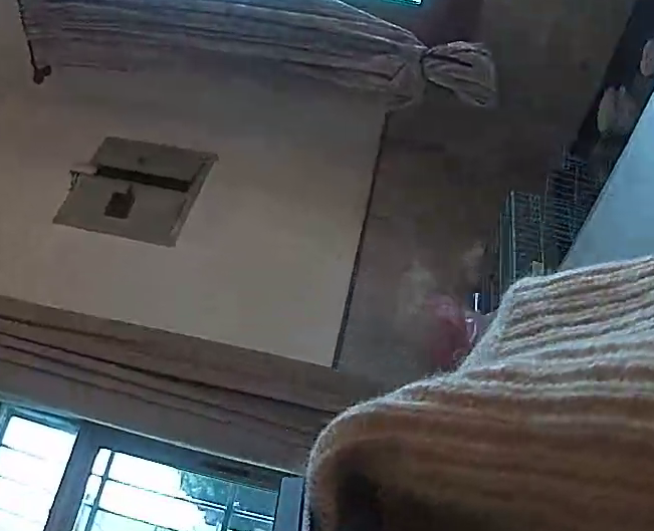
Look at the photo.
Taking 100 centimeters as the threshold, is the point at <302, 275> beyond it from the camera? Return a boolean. true
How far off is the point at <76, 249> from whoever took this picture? 239.1 centimeters
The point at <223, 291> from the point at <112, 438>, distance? 69.6 centimeters
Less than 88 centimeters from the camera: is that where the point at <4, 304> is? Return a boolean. false
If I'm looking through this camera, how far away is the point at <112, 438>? 202.7 centimeters
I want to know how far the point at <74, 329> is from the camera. 194.3 centimeters
